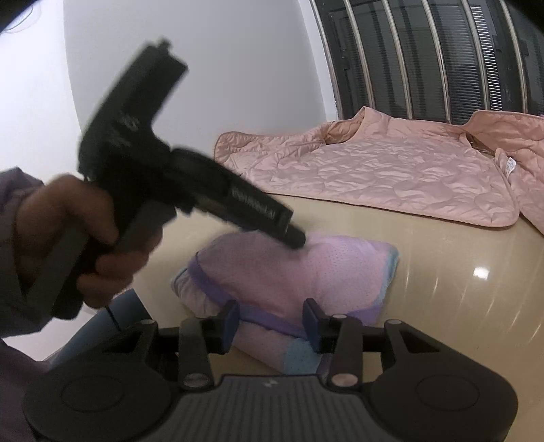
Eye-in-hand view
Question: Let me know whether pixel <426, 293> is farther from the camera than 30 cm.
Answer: Nope.

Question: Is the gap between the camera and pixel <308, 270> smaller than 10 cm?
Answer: Nope.

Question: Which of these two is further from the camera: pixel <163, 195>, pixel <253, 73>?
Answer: pixel <253, 73>

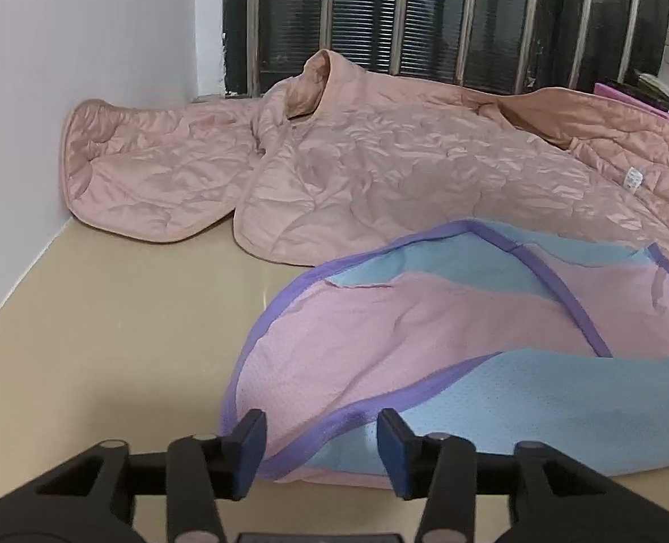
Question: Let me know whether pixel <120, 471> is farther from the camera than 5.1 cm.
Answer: Yep.

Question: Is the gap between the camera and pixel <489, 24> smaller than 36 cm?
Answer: Nope.

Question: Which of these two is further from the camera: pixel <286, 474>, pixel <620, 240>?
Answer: pixel <620, 240>

